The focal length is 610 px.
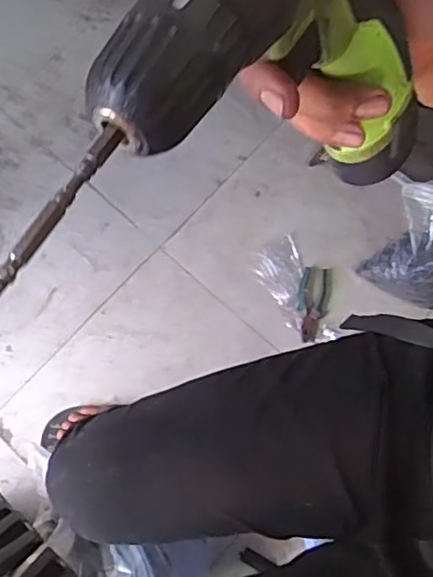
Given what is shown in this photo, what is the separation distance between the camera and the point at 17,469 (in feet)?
3.698

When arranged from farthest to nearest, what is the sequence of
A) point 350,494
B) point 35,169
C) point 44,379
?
point 35,169 > point 44,379 > point 350,494

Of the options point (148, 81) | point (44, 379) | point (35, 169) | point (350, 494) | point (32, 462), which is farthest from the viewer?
point (35, 169)

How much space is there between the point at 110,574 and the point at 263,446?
49.7 centimetres

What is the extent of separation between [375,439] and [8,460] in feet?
2.655

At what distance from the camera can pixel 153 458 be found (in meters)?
0.570

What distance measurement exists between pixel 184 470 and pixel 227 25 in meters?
0.458

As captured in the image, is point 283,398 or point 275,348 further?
point 275,348

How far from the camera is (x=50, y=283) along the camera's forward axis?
48.73 inches

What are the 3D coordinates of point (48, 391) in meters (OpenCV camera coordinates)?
(-0.333, 0.205, 1.169)

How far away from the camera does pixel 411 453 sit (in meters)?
0.564

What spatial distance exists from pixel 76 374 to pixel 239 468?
679mm

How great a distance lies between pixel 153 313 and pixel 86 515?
0.649 meters

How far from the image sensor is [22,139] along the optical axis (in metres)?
1.312

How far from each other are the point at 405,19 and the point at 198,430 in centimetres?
39.5

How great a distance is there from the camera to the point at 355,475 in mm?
561

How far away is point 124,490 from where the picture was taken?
0.581m

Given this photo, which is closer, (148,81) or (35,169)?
(148,81)

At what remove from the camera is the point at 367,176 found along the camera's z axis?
13.82 inches

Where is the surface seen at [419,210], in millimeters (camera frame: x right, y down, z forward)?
(352, -135, 1108)

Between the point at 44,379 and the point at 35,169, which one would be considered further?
the point at 35,169

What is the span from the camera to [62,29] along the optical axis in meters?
1.382

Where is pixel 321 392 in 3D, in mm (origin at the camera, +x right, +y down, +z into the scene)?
(99, 100, 587)
